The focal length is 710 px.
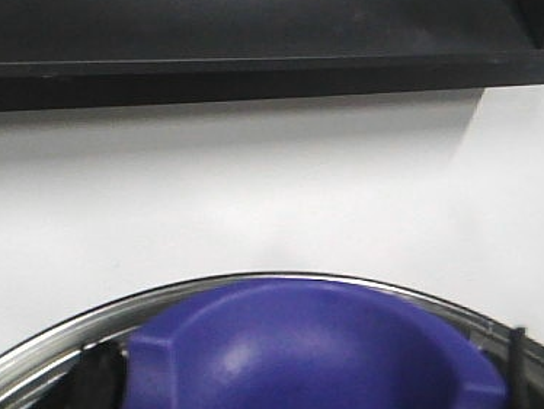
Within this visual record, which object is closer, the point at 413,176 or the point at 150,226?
the point at 150,226

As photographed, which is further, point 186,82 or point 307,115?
point 307,115

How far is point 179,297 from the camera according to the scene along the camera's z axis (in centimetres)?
17.5

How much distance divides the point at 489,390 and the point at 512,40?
36.2 centimetres

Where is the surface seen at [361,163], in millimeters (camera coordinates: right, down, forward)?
(59, -27, 471)

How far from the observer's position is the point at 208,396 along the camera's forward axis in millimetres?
107

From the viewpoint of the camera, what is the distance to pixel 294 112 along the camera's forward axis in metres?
0.44

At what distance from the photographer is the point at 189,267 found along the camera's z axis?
43.8 centimetres

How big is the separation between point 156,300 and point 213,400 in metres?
0.07

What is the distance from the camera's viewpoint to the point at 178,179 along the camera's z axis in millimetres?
417

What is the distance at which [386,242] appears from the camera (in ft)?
1.65

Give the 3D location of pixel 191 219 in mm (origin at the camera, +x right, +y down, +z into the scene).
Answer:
(-48, 9, 428)

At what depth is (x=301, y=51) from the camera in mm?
364

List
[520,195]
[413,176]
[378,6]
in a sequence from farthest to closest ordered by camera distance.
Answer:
1. [520,195]
2. [413,176]
3. [378,6]

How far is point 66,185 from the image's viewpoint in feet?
1.27

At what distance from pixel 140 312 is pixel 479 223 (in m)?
0.41

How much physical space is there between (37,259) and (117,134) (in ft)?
0.26

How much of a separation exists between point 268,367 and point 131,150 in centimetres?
30.2

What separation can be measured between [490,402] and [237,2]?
11.36 inches

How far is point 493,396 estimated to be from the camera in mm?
100

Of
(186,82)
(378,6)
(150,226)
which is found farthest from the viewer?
(150,226)

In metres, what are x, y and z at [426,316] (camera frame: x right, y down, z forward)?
(0.025, 0.018, 0.117)

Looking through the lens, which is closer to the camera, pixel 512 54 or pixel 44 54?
pixel 44 54
